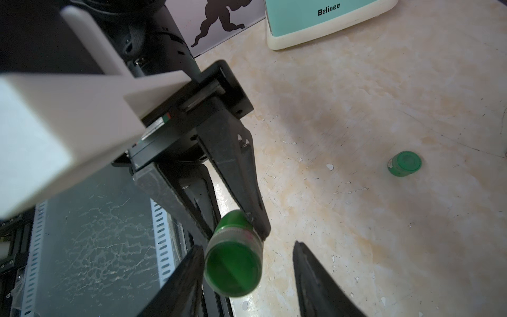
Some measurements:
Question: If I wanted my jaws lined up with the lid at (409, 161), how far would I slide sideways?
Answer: Right 0.253 m.

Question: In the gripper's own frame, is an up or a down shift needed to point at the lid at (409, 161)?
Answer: Down.

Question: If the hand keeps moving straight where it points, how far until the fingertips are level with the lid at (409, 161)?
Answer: 0.184 m.

